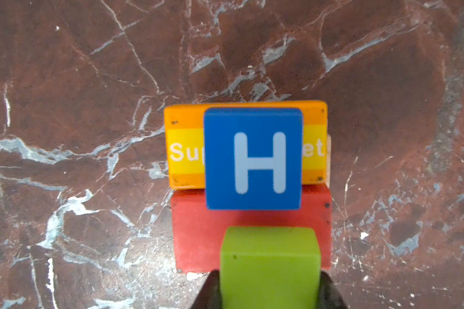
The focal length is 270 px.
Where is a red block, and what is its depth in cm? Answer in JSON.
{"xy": [201, 225], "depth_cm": 10.2}
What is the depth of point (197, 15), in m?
0.132
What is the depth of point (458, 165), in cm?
14.7
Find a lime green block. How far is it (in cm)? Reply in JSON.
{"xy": [271, 257], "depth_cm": 8.0}
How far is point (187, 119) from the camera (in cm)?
9.6
